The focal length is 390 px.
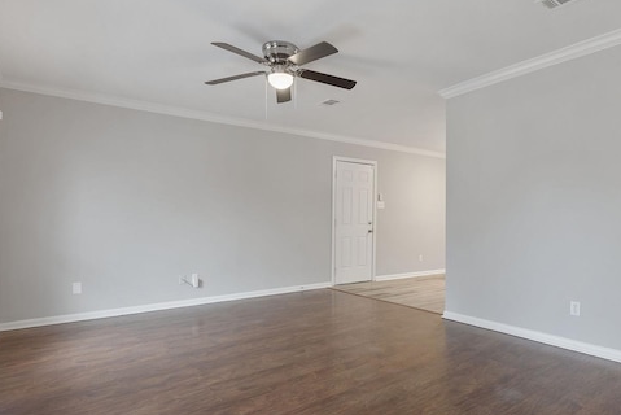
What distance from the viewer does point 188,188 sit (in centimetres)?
524

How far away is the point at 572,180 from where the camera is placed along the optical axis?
3.19m

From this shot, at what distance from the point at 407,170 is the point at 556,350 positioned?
15.3ft

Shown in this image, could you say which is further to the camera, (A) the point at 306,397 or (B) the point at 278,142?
(B) the point at 278,142

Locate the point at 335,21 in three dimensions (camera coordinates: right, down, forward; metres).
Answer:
(0.19, -1.32, 2.84)

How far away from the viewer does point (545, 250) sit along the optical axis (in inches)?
132

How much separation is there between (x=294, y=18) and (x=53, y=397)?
9.86ft

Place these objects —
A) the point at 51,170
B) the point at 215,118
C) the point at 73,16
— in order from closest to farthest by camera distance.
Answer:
the point at 73,16
the point at 51,170
the point at 215,118

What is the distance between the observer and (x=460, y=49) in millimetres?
3242

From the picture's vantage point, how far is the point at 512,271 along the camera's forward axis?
360cm

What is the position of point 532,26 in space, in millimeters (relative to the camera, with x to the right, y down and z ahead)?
(1655, -1343, 2828)

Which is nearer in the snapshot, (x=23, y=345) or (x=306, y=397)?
(x=306, y=397)

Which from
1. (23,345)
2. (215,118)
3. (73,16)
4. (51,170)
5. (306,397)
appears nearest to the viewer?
(306,397)

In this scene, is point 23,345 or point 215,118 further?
point 215,118

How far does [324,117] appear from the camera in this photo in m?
5.42

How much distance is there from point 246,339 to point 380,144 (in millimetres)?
4428

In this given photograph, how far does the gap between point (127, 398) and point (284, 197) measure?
3.80 meters

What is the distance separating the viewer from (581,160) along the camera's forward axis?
3135 millimetres

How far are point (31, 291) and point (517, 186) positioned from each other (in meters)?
5.15

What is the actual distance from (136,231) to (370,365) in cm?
336

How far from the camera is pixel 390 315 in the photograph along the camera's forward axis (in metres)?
4.49

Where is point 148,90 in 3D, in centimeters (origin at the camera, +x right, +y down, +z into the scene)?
(-175, -127, 450)

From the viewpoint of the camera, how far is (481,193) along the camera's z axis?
13.0 ft
